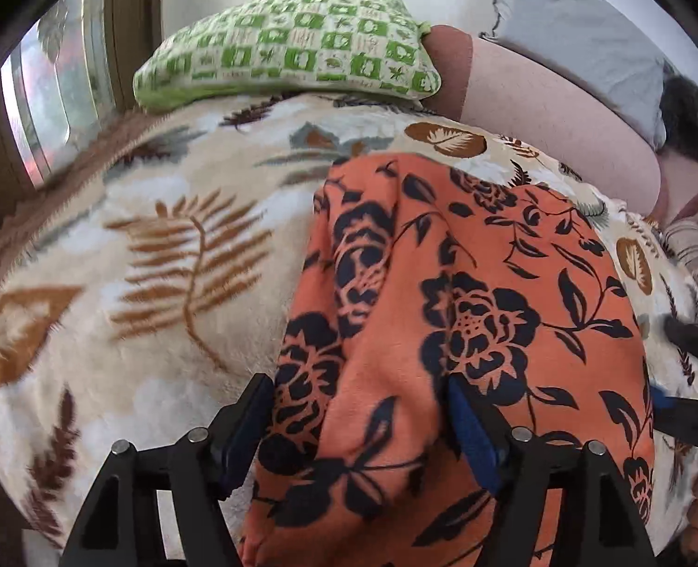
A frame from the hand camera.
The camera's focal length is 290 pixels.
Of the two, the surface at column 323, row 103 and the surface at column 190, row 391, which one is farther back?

the surface at column 323, row 103

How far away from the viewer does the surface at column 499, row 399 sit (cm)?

about 10.1 cm

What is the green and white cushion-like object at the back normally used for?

It is a pillow, normally used to rest the head on.

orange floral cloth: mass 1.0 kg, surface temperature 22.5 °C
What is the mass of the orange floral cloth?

The mass of the orange floral cloth is 1.0 kg.

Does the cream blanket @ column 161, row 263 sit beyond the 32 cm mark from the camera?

no

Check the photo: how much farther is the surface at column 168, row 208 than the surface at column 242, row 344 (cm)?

about 6.7 cm

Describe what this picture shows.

Black gripper fingers are in front of an orange cloth with a dark floral pattern, lying on a cream leaf-patterned cover with pillows behind it.

